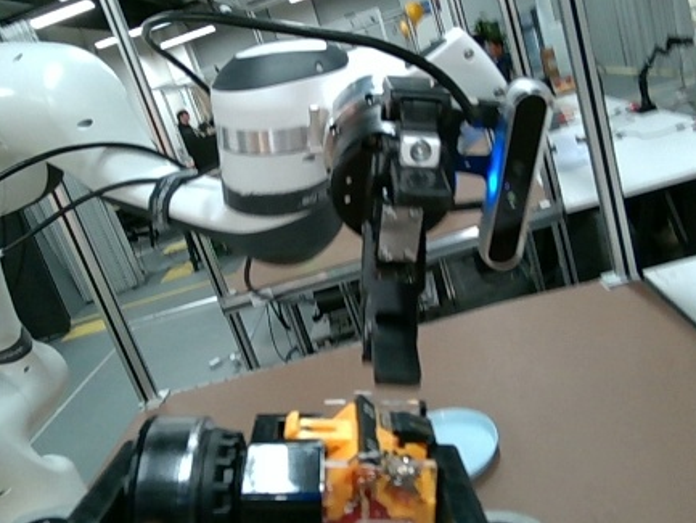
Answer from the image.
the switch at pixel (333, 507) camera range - 5 in
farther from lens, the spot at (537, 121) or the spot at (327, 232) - The spot at (327, 232)
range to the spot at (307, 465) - 5 in
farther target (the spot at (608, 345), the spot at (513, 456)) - The spot at (608, 345)
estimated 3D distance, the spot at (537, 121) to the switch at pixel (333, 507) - 10 in
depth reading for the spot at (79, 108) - 21 in
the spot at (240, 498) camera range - 5 in
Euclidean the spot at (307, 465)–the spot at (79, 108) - 20 in
